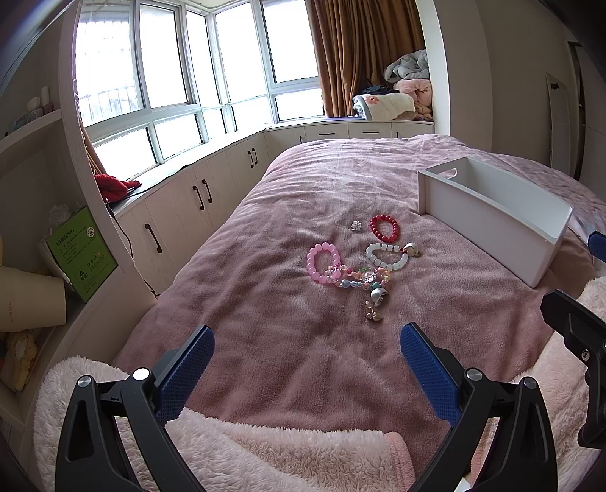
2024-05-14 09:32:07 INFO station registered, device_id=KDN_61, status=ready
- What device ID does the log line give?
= KDN_61
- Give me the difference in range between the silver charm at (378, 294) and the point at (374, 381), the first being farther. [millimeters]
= 82
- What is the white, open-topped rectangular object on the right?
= A storage box or bin
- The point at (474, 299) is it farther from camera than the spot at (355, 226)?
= No
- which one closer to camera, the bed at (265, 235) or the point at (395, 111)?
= bed at (265, 235)
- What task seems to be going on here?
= The gripper seems to be about to pick up bracelets, perhaps to put them in a container.
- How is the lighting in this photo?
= Bright daylight comes in through the windows, which look washed out.
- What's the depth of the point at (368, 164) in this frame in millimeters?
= 653
